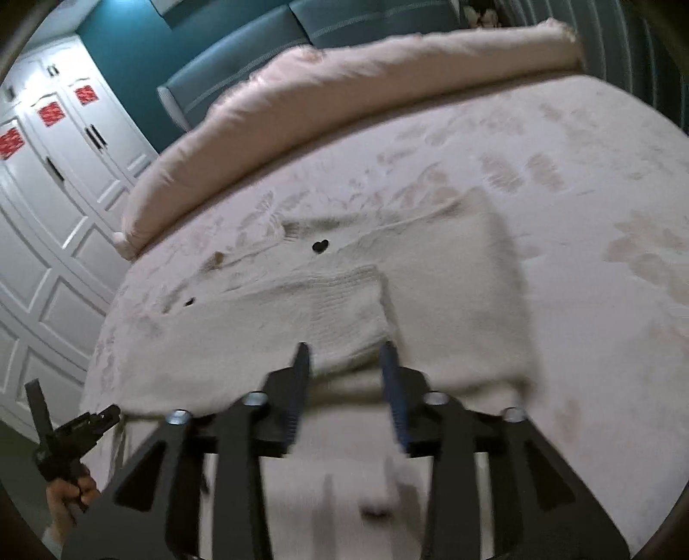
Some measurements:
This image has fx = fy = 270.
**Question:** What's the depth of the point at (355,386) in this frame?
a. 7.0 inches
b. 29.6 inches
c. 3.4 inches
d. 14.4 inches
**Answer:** a

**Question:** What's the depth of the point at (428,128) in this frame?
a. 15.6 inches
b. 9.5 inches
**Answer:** a

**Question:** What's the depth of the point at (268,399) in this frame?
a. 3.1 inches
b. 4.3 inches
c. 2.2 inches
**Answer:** a

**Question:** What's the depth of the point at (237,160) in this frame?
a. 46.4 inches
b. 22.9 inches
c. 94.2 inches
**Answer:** b

